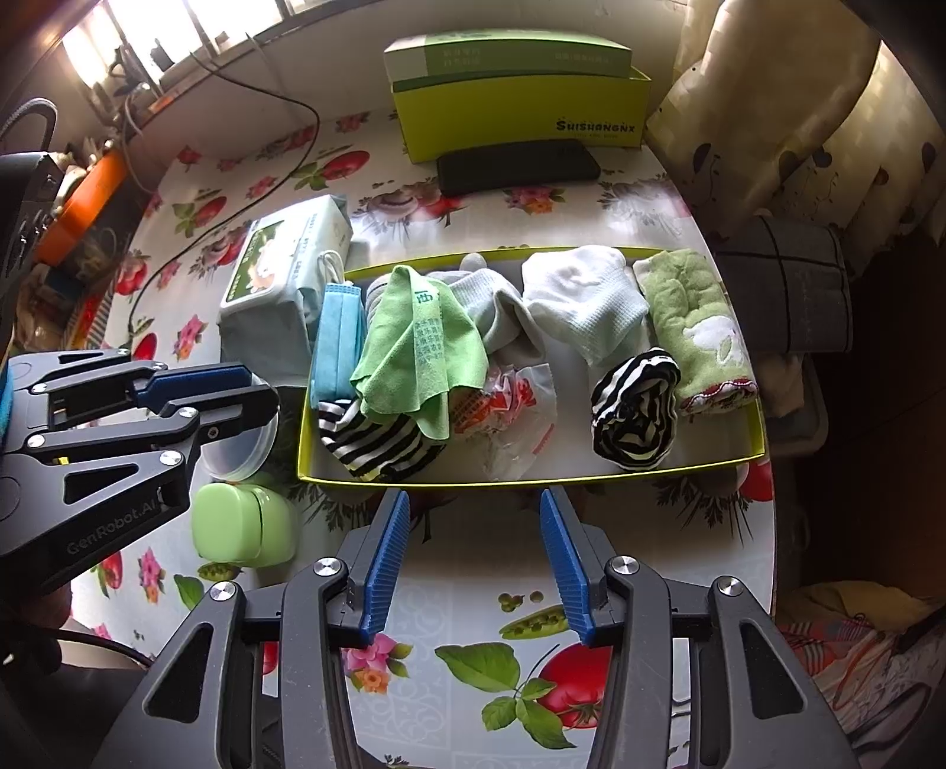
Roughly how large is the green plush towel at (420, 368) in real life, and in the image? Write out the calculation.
Actual size: about 7.3 cm
Opposite edges: (401, 413), (452, 293)
Size in pixels = sqrt((452 - 401)^2 + (413 - 293)^2) = 130 px
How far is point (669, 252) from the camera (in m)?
0.208
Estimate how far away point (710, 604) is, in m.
0.061
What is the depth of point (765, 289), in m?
0.407
